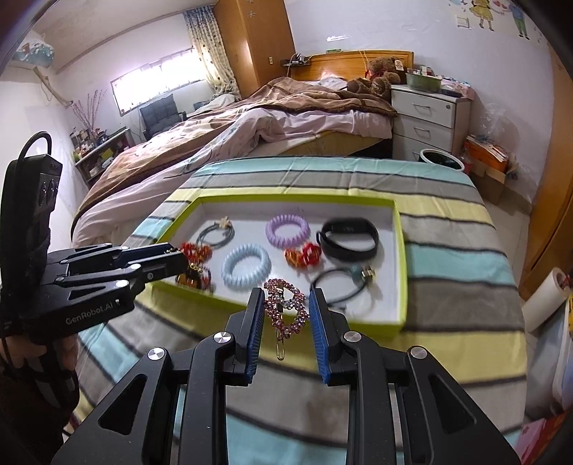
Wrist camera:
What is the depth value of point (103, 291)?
Point (103, 291) lies at roughly 90 millimeters from the camera.
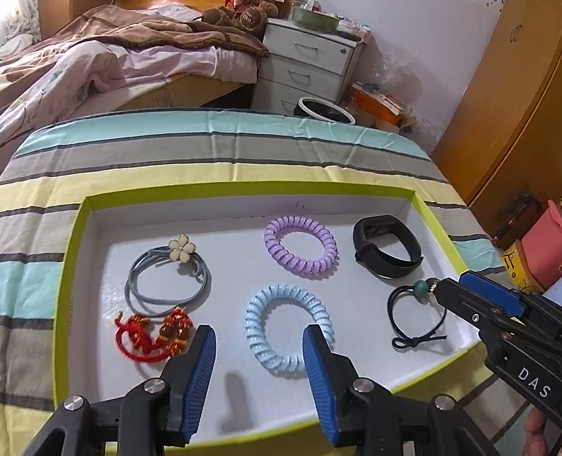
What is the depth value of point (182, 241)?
Point (182, 241) lies at roughly 162 millimeters from the camera.
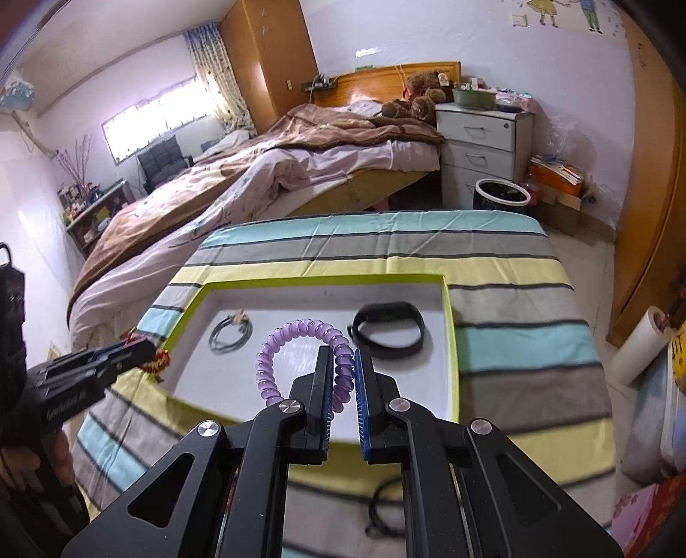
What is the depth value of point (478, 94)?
Point (478, 94) lies at roughly 782 millimeters from the camera.
